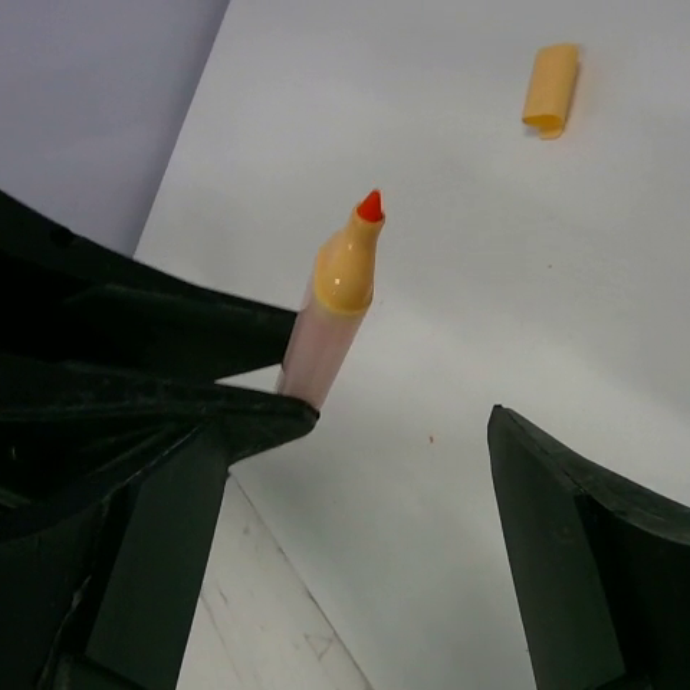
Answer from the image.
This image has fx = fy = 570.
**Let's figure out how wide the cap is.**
Approximately 2.4 cm

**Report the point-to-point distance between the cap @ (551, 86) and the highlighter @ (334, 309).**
Approximately 22.6 cm

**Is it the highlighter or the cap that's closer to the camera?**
The highlighter

